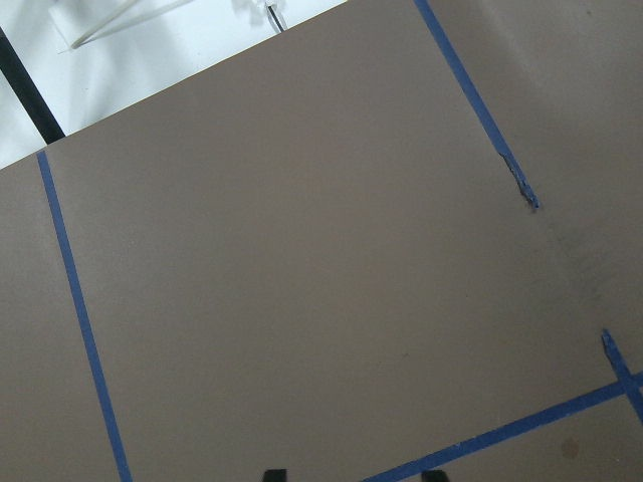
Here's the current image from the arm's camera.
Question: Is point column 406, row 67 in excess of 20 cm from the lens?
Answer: yes

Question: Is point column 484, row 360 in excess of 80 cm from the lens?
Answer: no

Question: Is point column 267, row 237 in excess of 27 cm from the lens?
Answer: yes

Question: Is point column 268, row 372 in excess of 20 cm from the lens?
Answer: yes

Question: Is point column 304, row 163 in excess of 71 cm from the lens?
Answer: no

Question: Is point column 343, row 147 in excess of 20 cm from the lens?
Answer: yes

